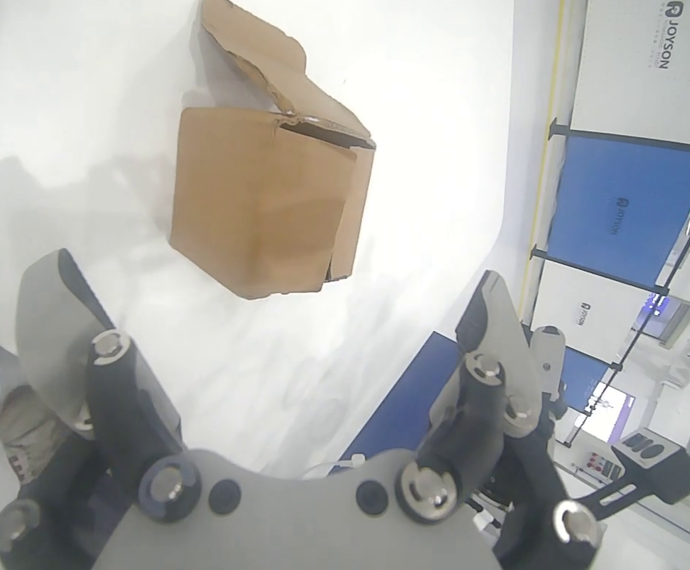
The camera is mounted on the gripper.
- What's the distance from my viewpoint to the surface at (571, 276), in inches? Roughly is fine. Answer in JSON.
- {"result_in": 150}
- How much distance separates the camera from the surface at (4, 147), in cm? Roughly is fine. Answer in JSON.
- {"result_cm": 13}
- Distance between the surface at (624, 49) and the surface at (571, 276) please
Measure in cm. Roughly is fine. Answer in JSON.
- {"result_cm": 221}
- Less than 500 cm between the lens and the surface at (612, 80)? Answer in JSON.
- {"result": true}
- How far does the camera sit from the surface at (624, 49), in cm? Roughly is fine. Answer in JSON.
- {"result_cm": 222}
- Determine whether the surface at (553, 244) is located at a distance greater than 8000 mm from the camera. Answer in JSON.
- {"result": false}
